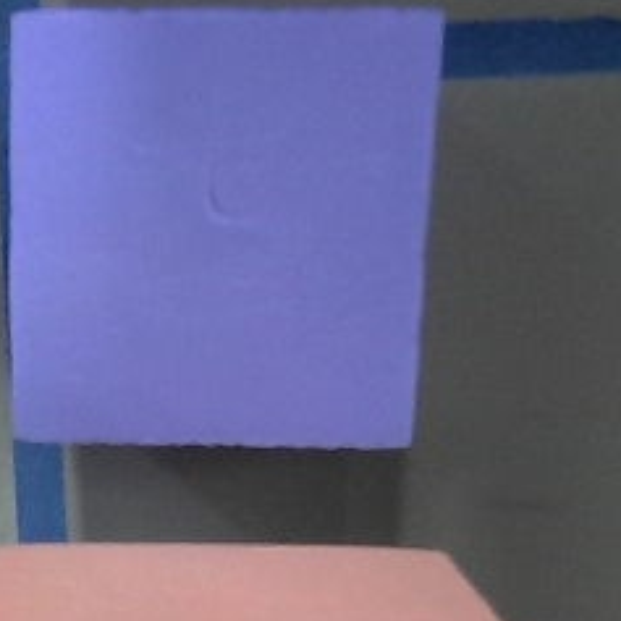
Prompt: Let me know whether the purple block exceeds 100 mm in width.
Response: No

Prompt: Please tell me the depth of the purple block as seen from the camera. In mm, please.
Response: 169 mm

